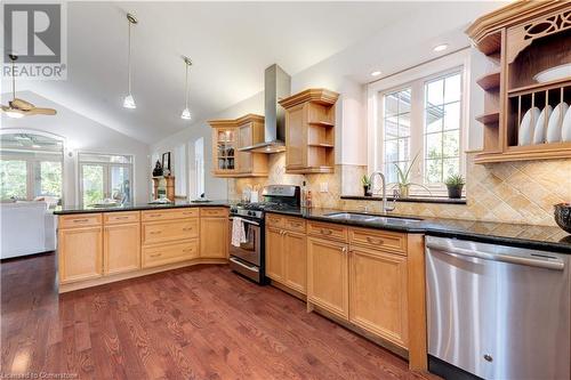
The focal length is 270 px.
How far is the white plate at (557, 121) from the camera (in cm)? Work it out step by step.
Endpoints: (561, 102), (552, 142)
True size ~ 24.0 cm
Size in pixels = sqrt((561 - 552)**2 + (142 - 102)**2) = 41 px
Distance from the camera = focal length * true size / size in pixels = 270 * 24.0 / 41 = 158.0 cm
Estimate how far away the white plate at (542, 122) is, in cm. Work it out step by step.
Endpoints: (546, 105), (537, 144)
True size ~ 24.0 cm
Size in pixels = sqrt((546 - 537)**2 + (144 - 105)**2) = 40 px
Distance from the camera = focal length * true size / size in pixels = 270 * 24.0 / 40 = 162.0 cm
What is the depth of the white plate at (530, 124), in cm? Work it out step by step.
Endpoints: (532, 107), (522, 145)
True size ~ 25.0 cm
Size in pixels = sqrt((532 - 522)**2 + (145 - 107)**2) = 39 px
Distance from the camera = focal length * true size / size in pixels = 270 * 25.0 / 39 = 173.1 cm
